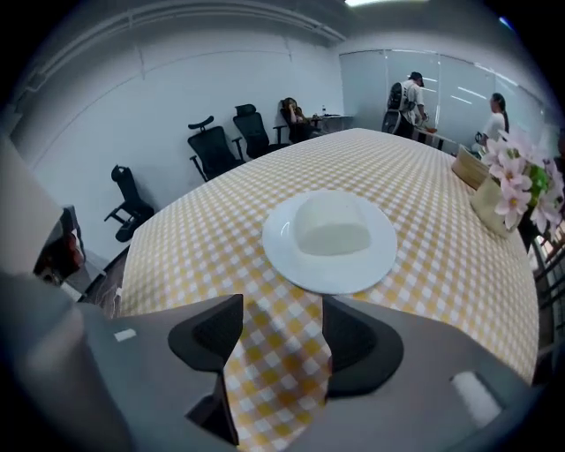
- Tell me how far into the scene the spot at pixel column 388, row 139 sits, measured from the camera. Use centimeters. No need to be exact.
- 46 cm
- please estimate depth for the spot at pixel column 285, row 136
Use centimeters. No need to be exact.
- 223 cm
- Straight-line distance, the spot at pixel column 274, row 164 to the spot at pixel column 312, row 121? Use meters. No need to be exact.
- 2.48 m
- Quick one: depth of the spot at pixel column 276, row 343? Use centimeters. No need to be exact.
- 9 cm
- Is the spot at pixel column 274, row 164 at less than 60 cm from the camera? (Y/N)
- Y
